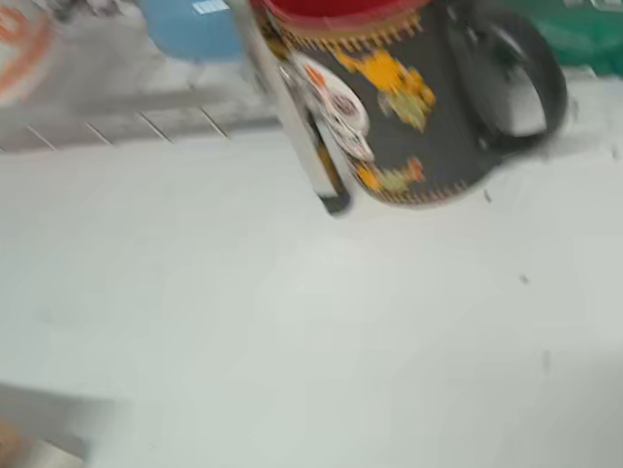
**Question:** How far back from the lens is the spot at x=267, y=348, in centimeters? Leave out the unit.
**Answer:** 31.1

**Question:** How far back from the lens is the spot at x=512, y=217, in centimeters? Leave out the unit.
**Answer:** 29.8

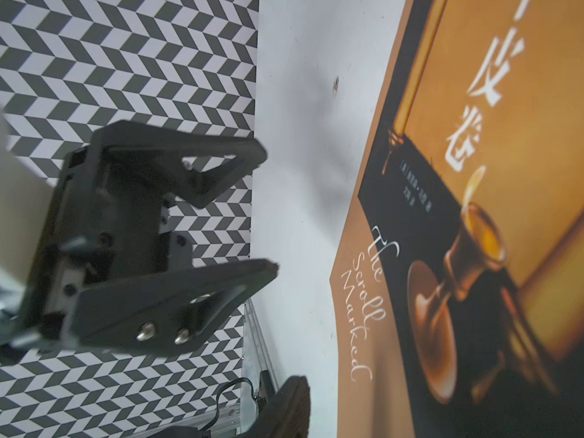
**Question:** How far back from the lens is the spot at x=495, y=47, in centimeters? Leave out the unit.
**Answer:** 6.9

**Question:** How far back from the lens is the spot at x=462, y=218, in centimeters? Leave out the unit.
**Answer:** 8.0

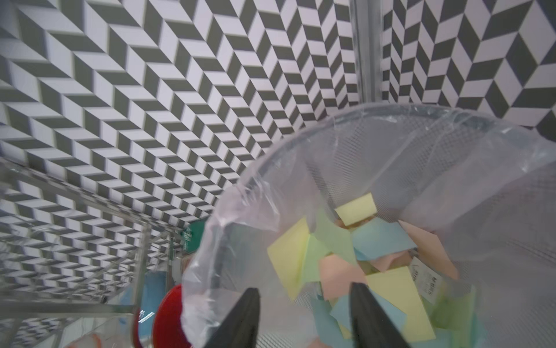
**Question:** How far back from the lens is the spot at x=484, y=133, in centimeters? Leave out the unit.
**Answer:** 13.0

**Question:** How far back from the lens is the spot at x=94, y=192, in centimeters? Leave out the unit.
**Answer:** 33.3

